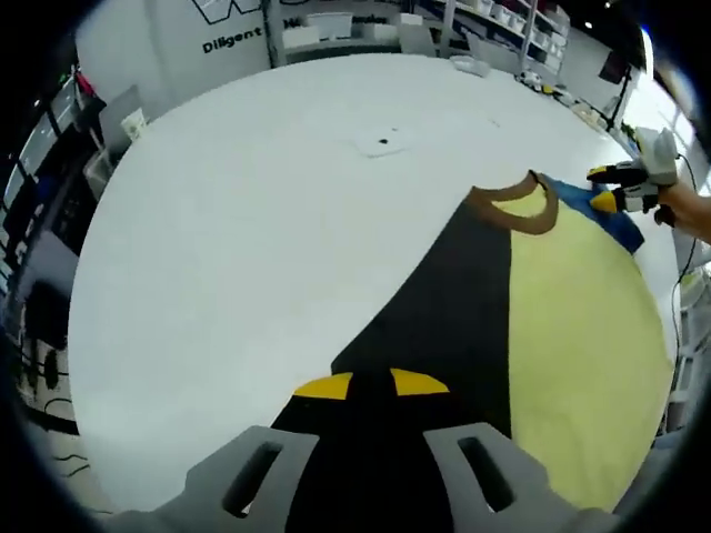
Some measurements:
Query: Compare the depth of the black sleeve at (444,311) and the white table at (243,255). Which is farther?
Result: white table
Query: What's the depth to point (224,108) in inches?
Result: 12.9
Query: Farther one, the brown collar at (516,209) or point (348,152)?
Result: point (348,152)
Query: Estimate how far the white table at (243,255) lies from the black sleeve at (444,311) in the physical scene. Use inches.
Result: 5.8
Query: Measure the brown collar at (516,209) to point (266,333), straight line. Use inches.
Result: 9.2
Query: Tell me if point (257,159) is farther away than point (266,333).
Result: yep
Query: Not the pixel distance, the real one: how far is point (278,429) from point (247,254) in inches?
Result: 5.2
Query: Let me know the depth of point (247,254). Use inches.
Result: 6.4
